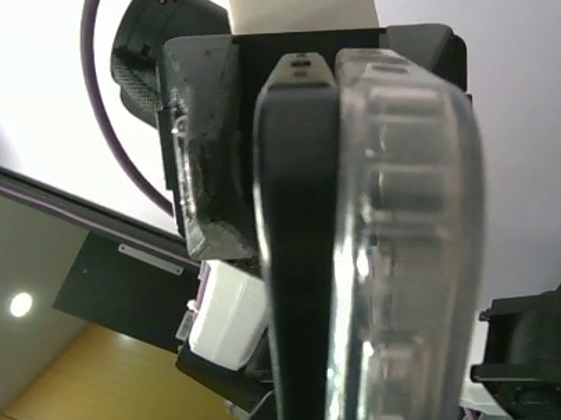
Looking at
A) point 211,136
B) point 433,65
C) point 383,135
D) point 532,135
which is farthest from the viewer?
point 532,135

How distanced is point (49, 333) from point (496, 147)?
3859mm

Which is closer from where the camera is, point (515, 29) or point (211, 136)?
point (211, 136)

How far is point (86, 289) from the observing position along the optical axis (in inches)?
36.72

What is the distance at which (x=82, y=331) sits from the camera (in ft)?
12.676

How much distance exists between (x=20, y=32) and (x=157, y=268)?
41.1 centimetres

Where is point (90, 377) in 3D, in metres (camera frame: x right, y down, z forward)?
(-1.235, 1.106, 3.651)

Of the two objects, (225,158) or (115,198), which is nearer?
(225,158)

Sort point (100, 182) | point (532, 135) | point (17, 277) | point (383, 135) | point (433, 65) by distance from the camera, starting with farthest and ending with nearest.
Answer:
point (17, 277) > point (100, 182) > point (532, 135) > point (433, 65) > point (383, 135)

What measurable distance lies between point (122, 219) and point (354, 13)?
2.334 feet

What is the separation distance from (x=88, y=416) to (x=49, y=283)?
35.94 inches

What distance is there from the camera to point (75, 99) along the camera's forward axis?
0.746m

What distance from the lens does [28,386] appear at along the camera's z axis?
150.92 inches

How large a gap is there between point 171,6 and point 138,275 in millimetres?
750

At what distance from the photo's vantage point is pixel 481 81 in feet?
1.932

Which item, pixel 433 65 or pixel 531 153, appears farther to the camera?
pixel 531 153

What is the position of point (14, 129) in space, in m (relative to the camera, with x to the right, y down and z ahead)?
(-0.370, -0.112, 0.801)

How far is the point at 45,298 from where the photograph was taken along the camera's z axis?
148.54 inches

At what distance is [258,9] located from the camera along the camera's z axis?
175 mm

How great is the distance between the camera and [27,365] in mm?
3817

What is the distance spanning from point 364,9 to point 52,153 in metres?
0.717

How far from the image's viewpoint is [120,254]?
93.9 centimetres

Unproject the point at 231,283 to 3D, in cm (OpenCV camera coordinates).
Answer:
(-3.5, 5.3, 39.4)
